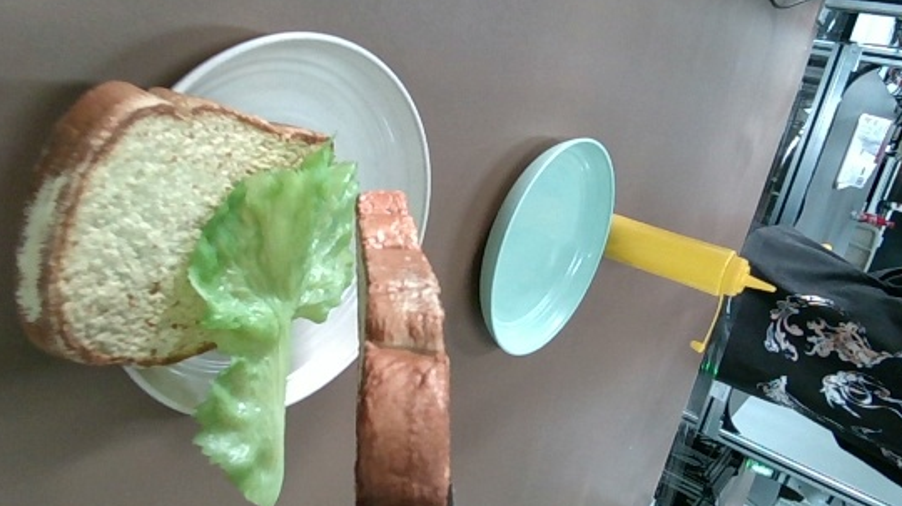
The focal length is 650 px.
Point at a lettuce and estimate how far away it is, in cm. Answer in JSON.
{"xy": [271, 288], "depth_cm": 28.0}
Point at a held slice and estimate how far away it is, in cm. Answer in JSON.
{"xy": [403, 394], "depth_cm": 12.7}
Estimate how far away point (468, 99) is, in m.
0.437
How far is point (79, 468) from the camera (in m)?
0.301
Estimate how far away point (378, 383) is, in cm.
12.9
